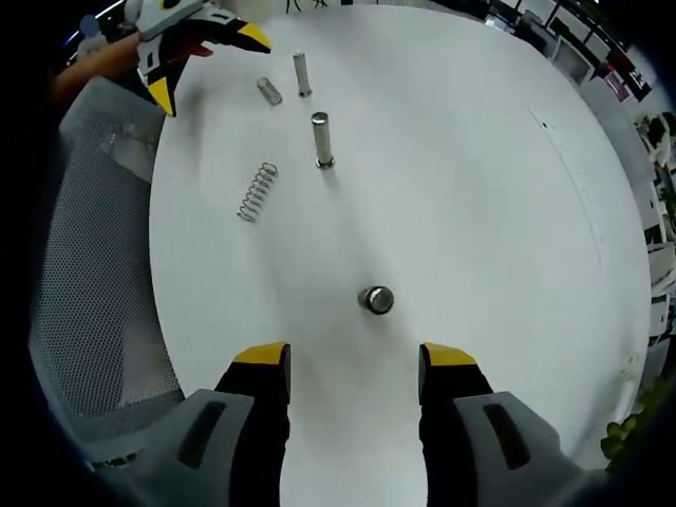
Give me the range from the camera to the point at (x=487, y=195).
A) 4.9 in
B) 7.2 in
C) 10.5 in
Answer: B) 7.2 in
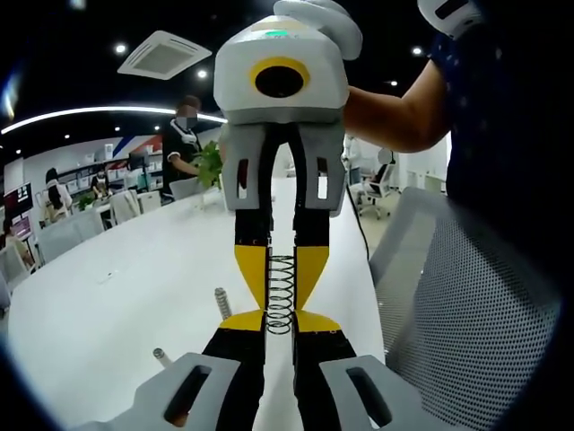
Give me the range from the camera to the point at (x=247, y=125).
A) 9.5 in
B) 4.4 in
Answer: B) 4.4 in
